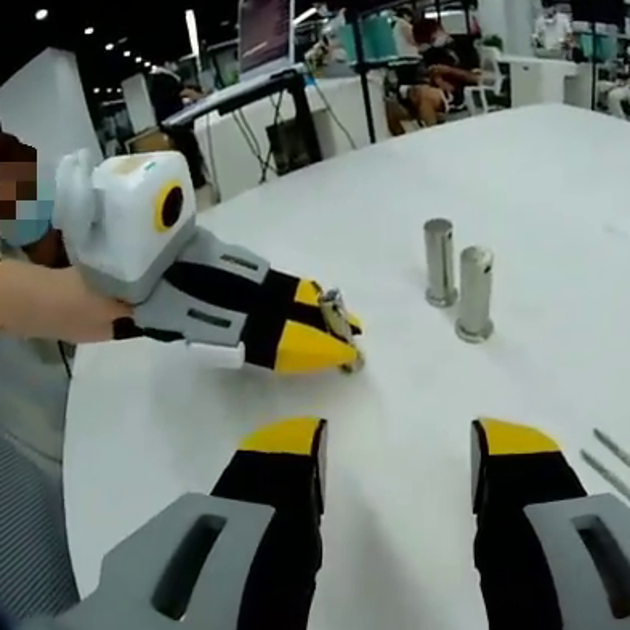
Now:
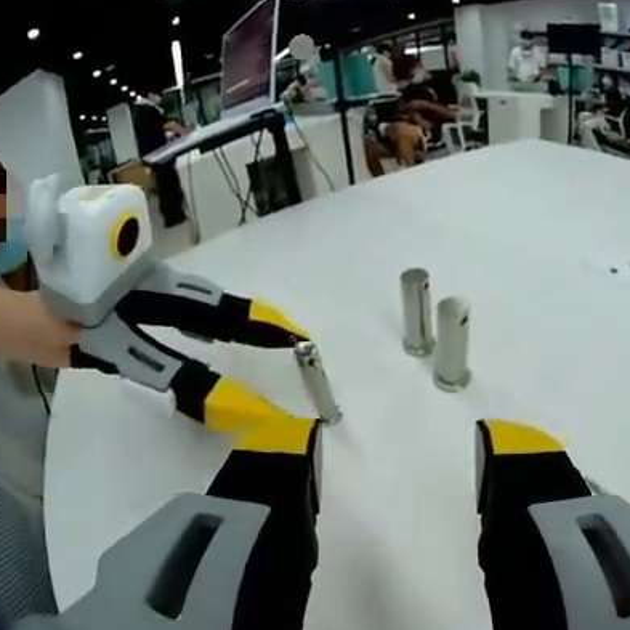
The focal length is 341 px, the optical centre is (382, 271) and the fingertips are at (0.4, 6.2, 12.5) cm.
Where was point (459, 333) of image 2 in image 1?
[483, 283]
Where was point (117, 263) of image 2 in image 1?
[161, 236]
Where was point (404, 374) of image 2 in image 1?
[427, 324]
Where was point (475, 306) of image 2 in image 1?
[497, 259]
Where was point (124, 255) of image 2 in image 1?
[168, 227]
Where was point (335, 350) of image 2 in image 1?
[358, 300]
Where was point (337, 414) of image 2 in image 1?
[360, 361]
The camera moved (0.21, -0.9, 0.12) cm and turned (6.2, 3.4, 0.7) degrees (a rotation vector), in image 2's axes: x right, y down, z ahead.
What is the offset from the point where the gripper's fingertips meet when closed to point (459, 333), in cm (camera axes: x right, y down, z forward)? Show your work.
Same point in image 1: (483, 283)
Lens distortion: too large to triangulate
Depth by eye ≈ 19.3 cm
Right of the camera ≈ 4.5 cm
Down from the camera ≈ 3.6 cm
From the fingertips = (right, down, depth) - fingertips = (4.5, 3.6, 19.3) - (0.4, 6.2, 12.5) = (4.1, -2.6, 6.8) cm
Would the fingertips close on that exact spot? no
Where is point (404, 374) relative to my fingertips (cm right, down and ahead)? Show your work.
Same point in image 1: (427, 324)
Lens distortion: too large to triangulate
Depth by eye ≈ 23.6 cm
Right of the camera ≈ 1.6 cm
Down from the camera ≈ 7.4 cm
From the fingertips = (right, down, depth) - fingertips = (1.6, 7.4, 23.6) - (0.4, 6.2, 12.5) = (1.2, 1.2, 11.1) cm
Would the fingertips close on that exact spot? no
